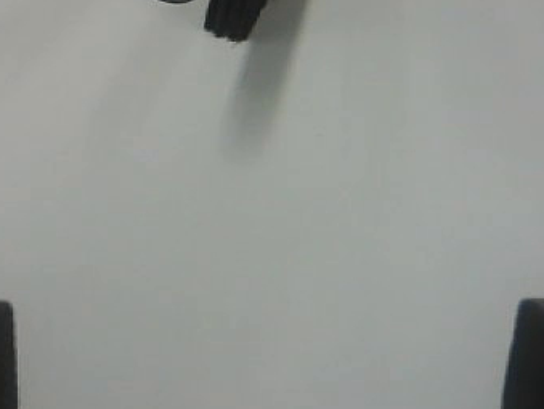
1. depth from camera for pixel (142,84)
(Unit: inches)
Looks like 20.9 inches.
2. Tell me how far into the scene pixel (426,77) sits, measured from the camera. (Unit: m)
Depth: 0.558 meters.
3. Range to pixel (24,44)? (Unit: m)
That's 0.550 meters.
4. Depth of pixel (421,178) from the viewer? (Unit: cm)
Roughly 49.5 centimeters.
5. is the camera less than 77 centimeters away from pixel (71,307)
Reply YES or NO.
YES
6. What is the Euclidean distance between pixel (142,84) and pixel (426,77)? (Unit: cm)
Close to 19.7 centimeters.
